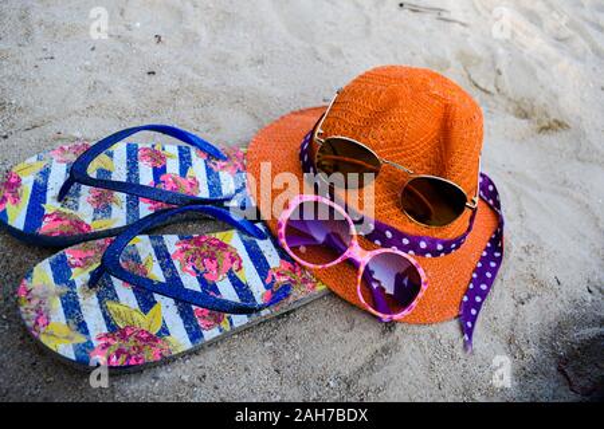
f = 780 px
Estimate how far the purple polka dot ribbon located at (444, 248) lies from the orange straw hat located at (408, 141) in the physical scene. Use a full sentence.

Taking depth into account, the orange straw hat located at (408, 141) and the purple polka dot ribbon located at (444, 248) are 3.8in apart.

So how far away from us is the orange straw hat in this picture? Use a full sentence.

The z-distance from the camera to the orange straw hat is 24.8in.

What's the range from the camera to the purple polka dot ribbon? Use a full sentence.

The distance between the lens and the purple polka dot ribbon is 25.5in.

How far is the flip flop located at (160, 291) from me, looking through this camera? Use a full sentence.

In camera coordinates, the flip flop located at (160, 291) has a depth of 23.1in.

